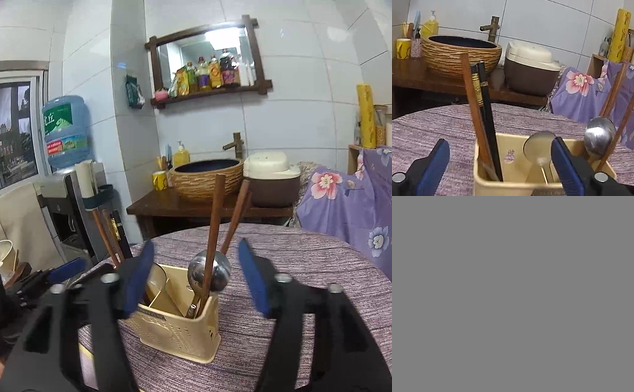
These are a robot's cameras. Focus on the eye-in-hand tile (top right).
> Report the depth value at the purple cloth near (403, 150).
316 mm
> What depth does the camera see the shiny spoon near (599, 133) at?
187 mm
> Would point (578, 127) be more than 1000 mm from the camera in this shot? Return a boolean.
false
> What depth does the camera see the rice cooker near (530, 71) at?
701 mm
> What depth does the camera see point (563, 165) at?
95 mm
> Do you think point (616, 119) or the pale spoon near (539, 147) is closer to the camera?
the pale spoon near (539, 147)
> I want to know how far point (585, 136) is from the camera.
192 mm
